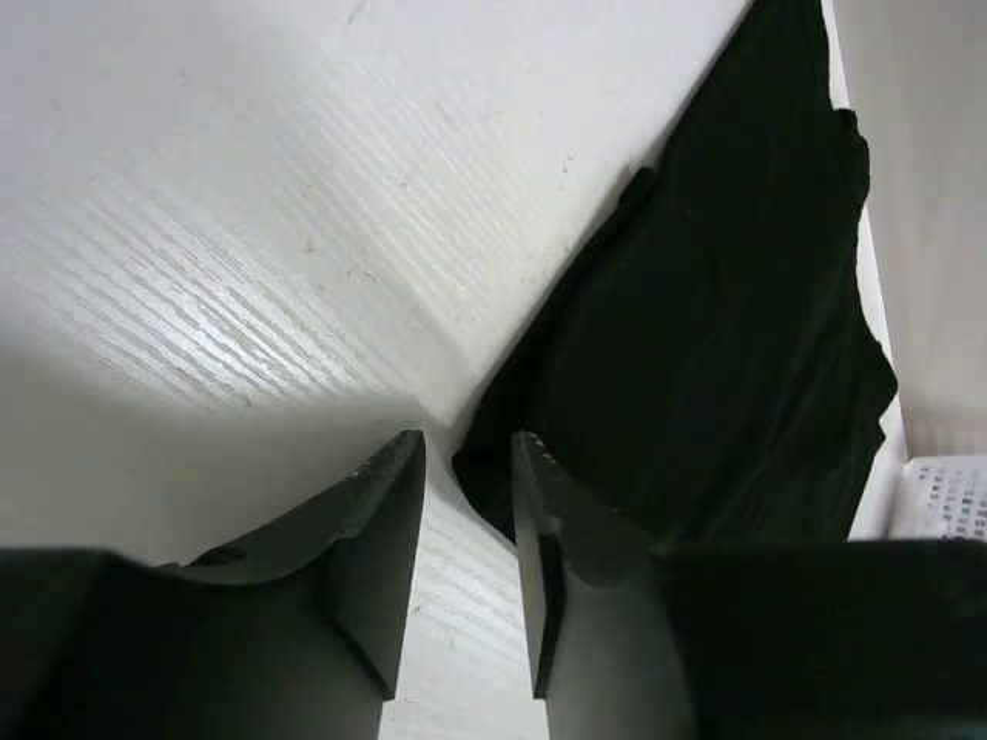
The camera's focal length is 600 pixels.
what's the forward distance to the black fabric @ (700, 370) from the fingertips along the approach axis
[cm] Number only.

8.4

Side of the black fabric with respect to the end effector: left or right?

right

